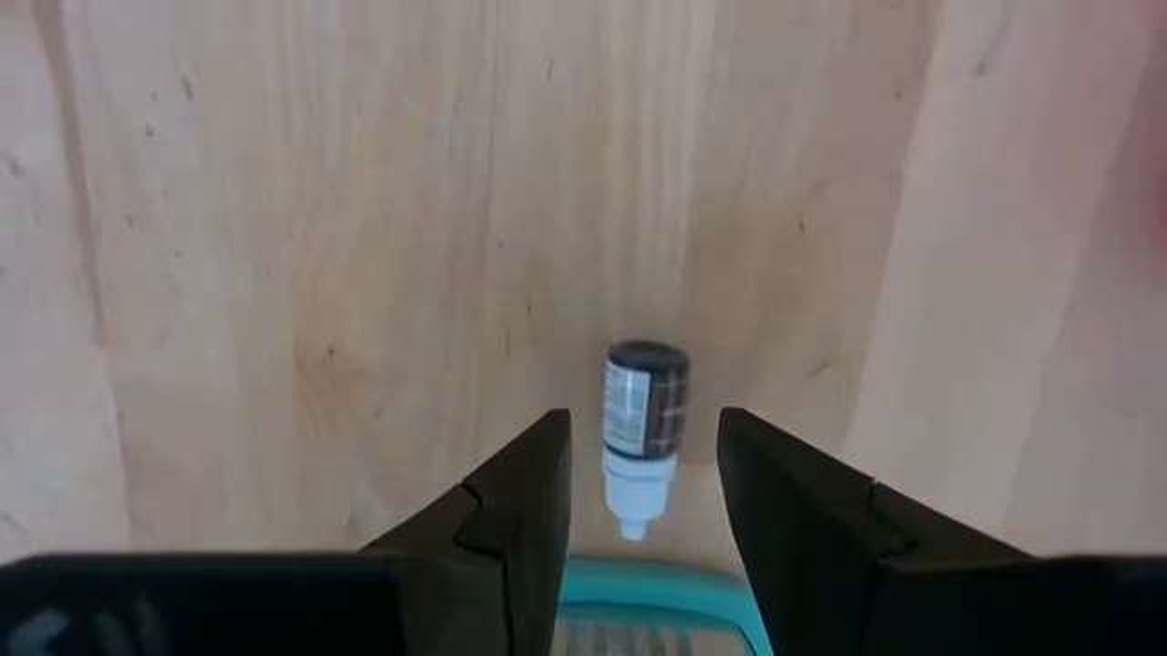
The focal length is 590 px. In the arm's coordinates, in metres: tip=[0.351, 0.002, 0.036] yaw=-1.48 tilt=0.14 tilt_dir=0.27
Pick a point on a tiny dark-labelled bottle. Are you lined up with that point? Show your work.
Tiny dark-labelled bottle: at (644, 416)
Going straight down, the gripper lands at: (636, 389)
Gap right in the picture ≈ 0.002 m
Gap up in the picture ≈ -0.007 m
Picture right, in the arm's axes = (cos(yaw), sin(yaw)) = (cos(-1.48), sin(-1.48)) = (0.091, -0.996)
Picture up, in the arm's axes = (-sin(yaw), cos(yaw)) = (0.996, 0.091)
Move = gap right × picture right + gap up × picture up = 0.002 × (0.091, -0.996) + (-0.007) × (0.996, 0.091) = (-0.007, -0.003) m
New position = tip + move = (0.351, 0.002) + (-0.007, -0.003) = (0.344, -0.001) m
Distance to move = √((-0.007)² + (-0.003)²) = 0.008 m
Lined up (within 0.02 m)? 0.008 < 0.02, so yes
